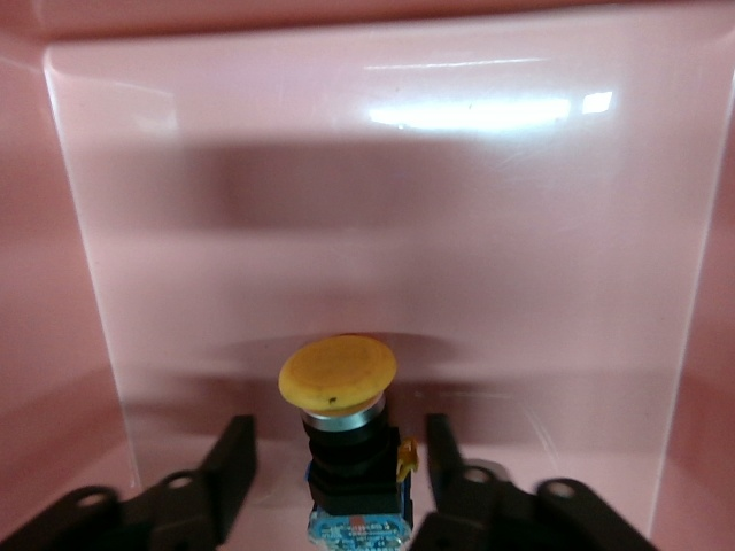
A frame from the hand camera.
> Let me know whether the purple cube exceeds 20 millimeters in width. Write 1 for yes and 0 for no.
Not visible.
